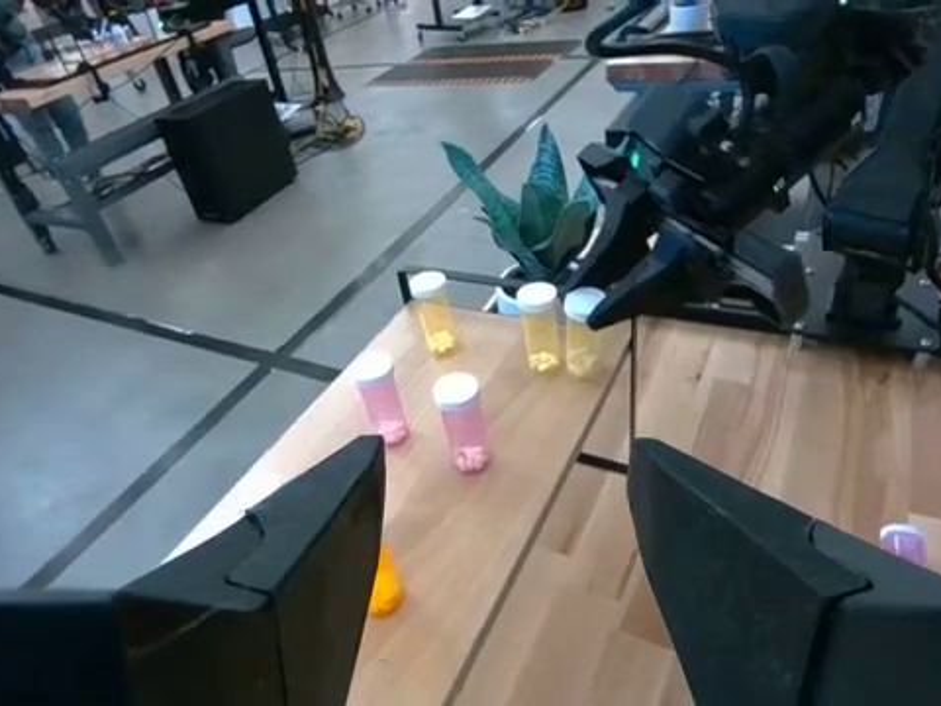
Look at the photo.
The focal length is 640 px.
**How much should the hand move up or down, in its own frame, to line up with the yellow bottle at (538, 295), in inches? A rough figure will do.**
2 inches down

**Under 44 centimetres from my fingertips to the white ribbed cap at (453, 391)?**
Yes

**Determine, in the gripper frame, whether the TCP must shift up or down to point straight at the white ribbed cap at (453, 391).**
Down

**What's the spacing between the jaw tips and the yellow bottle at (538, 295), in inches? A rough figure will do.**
Approximately 13 inches

